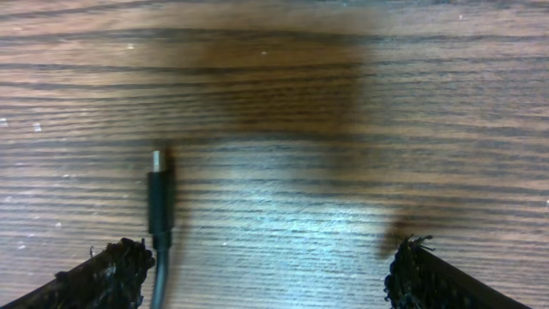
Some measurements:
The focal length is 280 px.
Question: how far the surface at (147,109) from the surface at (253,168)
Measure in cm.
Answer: 4 cm

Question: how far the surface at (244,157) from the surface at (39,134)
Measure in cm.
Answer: 8 cm

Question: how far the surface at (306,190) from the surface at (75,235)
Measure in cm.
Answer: 10 cm

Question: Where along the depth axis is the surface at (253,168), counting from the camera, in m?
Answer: 0.10 m

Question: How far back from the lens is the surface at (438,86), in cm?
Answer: 8 cm

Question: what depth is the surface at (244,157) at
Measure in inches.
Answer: 4 in

